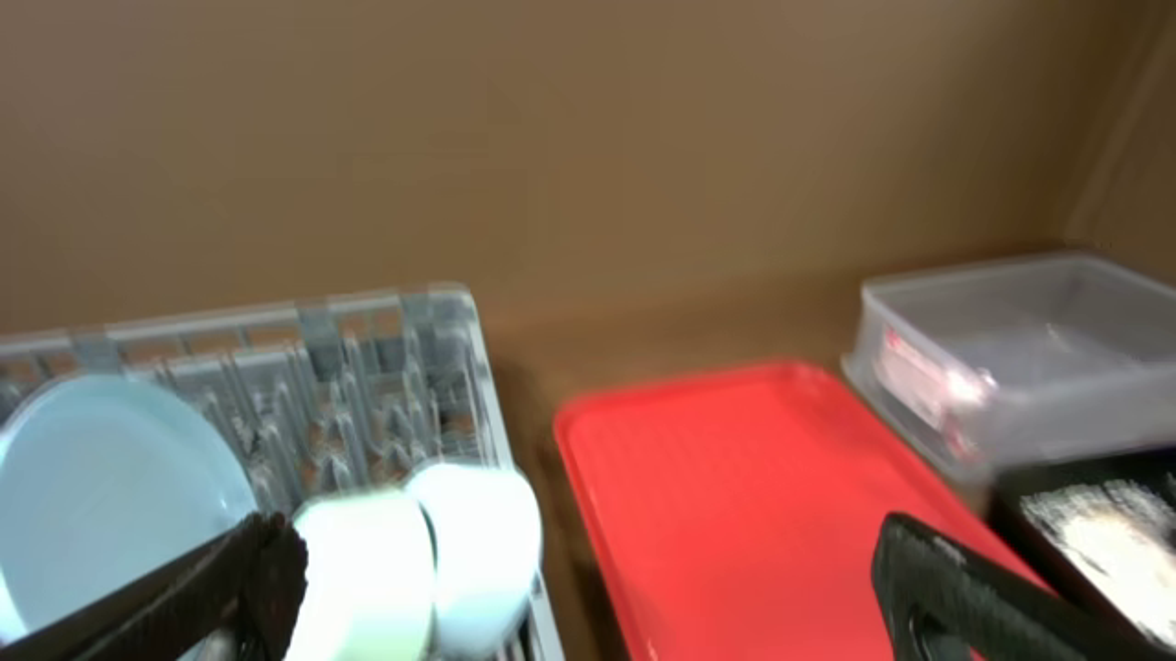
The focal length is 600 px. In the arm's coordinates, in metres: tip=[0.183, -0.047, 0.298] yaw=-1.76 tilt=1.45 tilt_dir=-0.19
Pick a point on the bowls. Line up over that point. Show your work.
Bowls: pixel (370, 570)
Going straight down, the gripper lands: below the picture
Offset right in the picture ~ -0.108 m
Offset up in the picture ~ 0.121 m
Picture right, in the arm's axes = (cos(yaw), sin(yaw)) = (cos(-1.76), sin(-1.76)) = (-0.188, -0.982)
Picture up, in the arm's axes = (-sin(yaw), cos(yaw)) = (0.982, -0.188)
Move = offset right * picture right + offset up * picture up = -0.108 * (-0.188, -0.982) + 0.121 * (0.982, -0.188) = (0.139, 0.083) m
Goal = tip + move = (0.183, -0.047) + (0.139, 0.083) = (0.322, 0.036) m
Length of the move = sqrt(0.139**2 + 0.083**2) = 0.162 m
Lined up before moving (within 0.02 m)? 0.162 >= 0.02, so no
